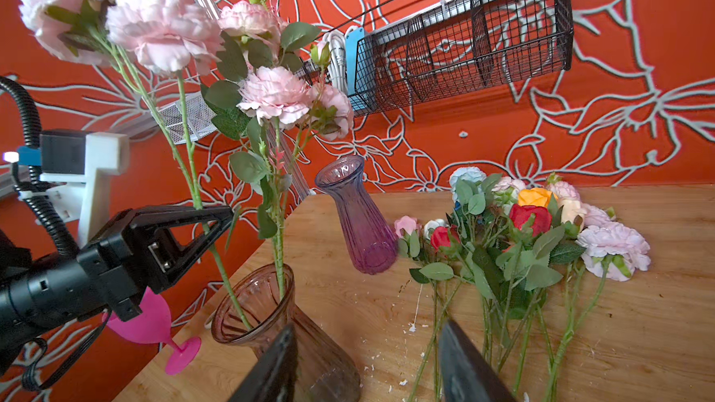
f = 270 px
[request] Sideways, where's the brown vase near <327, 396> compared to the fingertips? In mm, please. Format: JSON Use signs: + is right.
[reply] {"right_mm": -52}
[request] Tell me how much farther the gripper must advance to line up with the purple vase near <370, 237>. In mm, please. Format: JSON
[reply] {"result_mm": 367}
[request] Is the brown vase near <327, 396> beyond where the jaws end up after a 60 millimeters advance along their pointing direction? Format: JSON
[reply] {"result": true}
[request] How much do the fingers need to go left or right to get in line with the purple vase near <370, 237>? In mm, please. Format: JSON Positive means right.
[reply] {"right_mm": 4}
